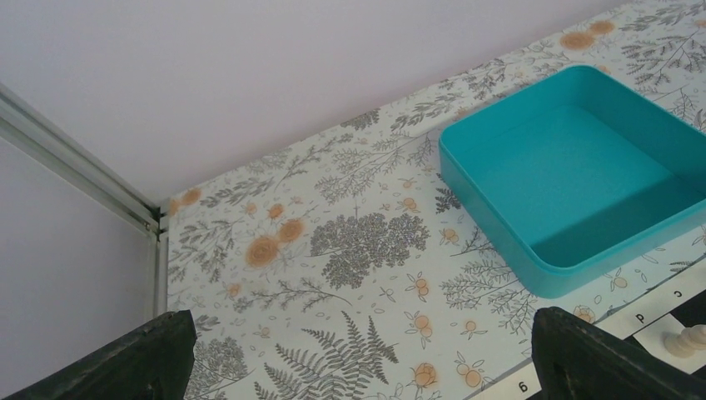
With the point at (589, 347) set to zero depth, the point at (5, 122) sits at 283 millimeters.
For the point at (197, 99) versus the point at (512, 363), closer to the camera is the point at (512, 363).
The point at (670, 213) is at a depth of 324 millimeters.
The estimated distance from the point at (5, 122) to the point at (197, 99) is 181 millimeters.
